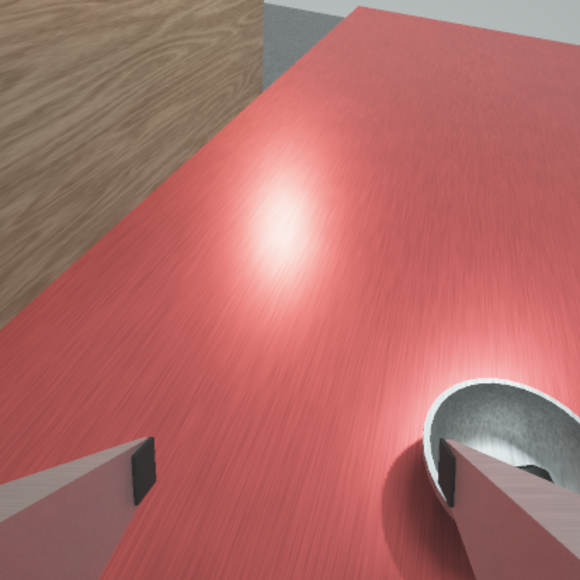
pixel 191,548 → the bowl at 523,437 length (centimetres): 16.7
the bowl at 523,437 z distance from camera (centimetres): 21.6
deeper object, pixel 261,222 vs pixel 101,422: pixel 261,222
